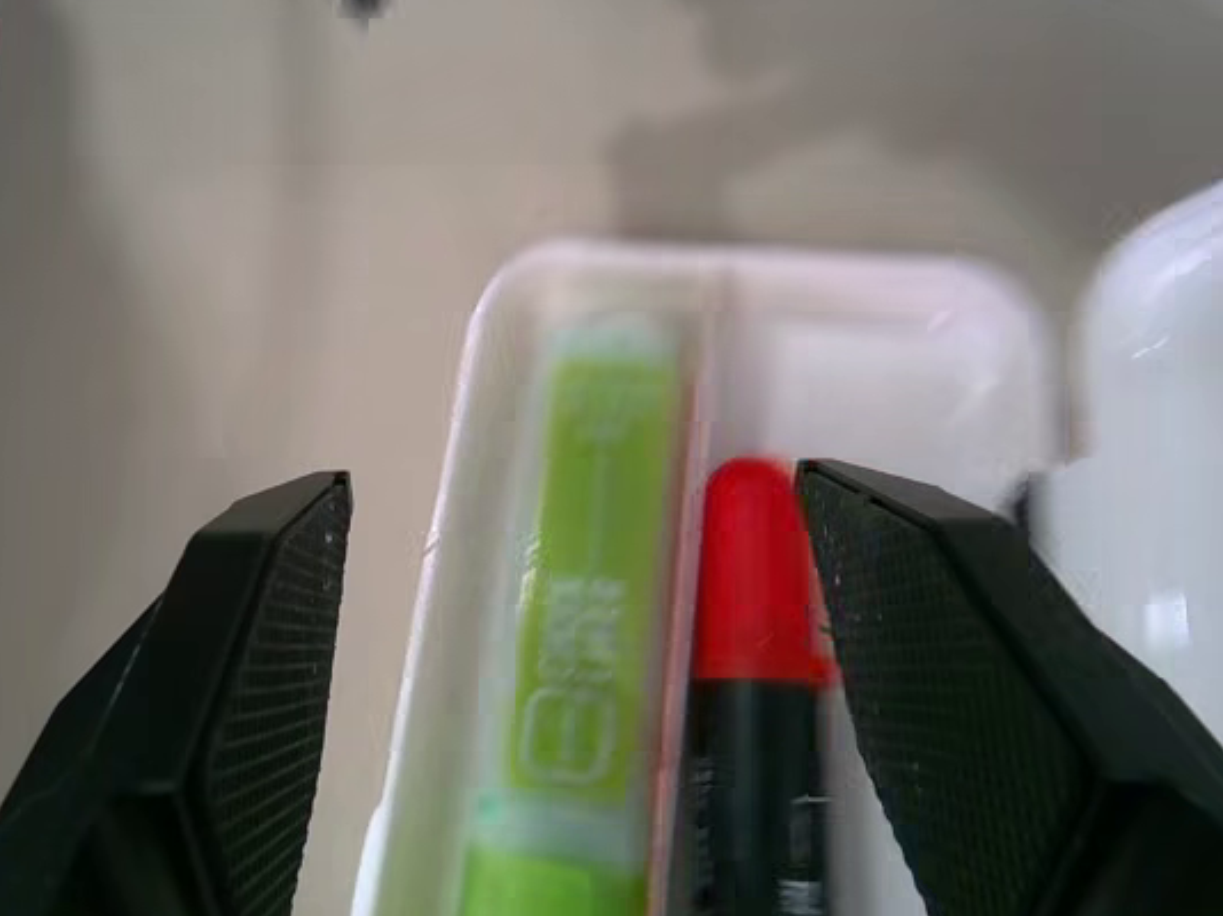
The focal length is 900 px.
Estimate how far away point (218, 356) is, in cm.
16.5
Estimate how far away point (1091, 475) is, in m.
0.122
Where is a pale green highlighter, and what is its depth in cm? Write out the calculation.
Pixel: (553, 896)
Endpoints: (503, 639), (659, 651)
Size in pixels = sqrt((659 - 503)^2 + (651 - 639)^2) = 156 px
Real size: about 2.3 cm
Depth = focal length * real size / size in pixels = 900 * 2.3 / 156 = 13.3 cm
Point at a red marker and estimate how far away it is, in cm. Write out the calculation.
Pixel: (756, 662)
Endpoints: (689, 716), (815, 715)
Size in pixels = sqrt((815 - 689)^2 + (716 - 715)^2) = 126 px
Real size: about 1.8 cm
Depth = focal length * real size / size in pixels = 900 * 1.8 / 126 = 12.9 cm
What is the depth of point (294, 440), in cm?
15.7
